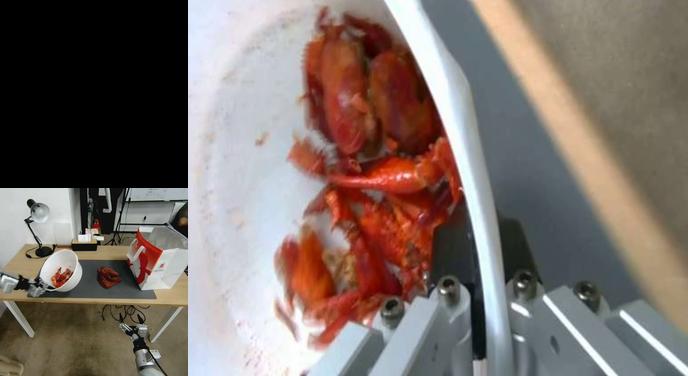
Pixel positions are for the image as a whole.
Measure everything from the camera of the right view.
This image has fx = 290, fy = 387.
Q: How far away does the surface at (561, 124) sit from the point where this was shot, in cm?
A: It's 21 cm away.
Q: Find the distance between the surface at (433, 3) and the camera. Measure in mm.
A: The depth is 310 mm.
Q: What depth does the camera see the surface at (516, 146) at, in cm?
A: It's 24 cm away.
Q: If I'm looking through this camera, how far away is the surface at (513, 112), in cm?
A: Around 24 cm.
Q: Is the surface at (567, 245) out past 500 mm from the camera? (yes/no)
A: no
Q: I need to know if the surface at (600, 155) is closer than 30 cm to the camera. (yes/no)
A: yes
